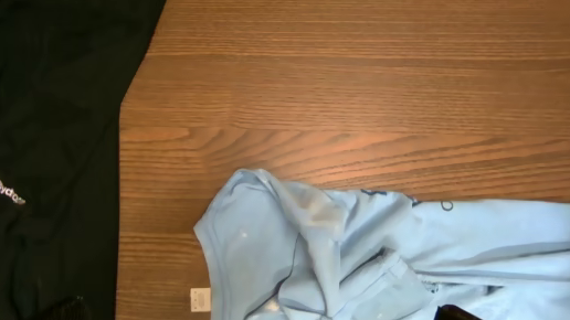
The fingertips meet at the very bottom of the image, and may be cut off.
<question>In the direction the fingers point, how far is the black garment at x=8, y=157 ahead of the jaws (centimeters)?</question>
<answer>30.0 centimeters</answer>
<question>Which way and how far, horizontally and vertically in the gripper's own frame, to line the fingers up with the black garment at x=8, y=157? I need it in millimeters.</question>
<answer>Left: 284 millimeters, then down: 69 millimeters</answer>
